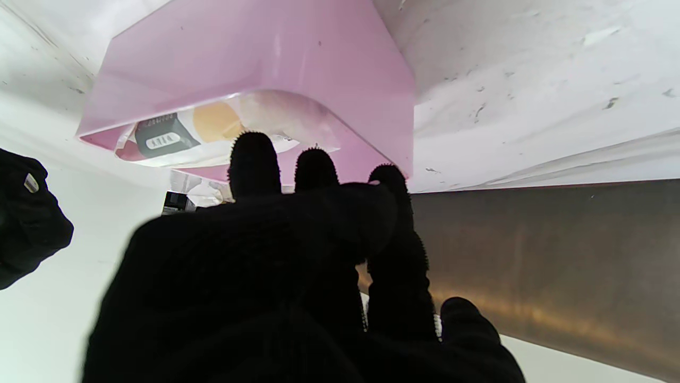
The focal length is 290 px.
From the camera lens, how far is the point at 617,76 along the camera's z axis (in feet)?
0.47

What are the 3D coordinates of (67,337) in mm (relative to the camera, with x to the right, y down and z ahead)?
(-868, 454, 919)

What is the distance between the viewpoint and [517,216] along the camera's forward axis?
370 millimetres

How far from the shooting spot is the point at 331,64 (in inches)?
4.09

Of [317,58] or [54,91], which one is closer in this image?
[317,58]

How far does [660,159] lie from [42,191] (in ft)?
1.58

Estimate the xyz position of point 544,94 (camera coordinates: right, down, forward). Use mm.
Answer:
(121, -59, 168)

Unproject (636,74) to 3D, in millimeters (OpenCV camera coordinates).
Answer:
(149, -60, 141)

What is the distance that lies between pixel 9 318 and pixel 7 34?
1.03m

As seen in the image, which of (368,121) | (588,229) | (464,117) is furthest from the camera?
(588,229)

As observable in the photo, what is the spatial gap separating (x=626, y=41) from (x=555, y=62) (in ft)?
0.08

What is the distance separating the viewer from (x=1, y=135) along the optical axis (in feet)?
1.34

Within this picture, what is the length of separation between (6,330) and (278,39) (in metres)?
1.20

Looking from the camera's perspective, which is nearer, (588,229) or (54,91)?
(54,91)

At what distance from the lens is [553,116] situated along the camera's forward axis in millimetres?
190

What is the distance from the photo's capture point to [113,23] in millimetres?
148

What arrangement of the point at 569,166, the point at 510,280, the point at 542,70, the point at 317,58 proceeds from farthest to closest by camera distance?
the point at 510,280 > the point at 569,166 > the point at 542,70 > the point at 317,58

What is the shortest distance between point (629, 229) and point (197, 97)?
1.335 ft

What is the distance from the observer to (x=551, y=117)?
0.628ft

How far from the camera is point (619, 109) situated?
0.17 metres

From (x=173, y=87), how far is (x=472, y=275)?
0.40 metres

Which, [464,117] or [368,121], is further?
[464,117]

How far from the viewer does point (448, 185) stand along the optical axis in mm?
405
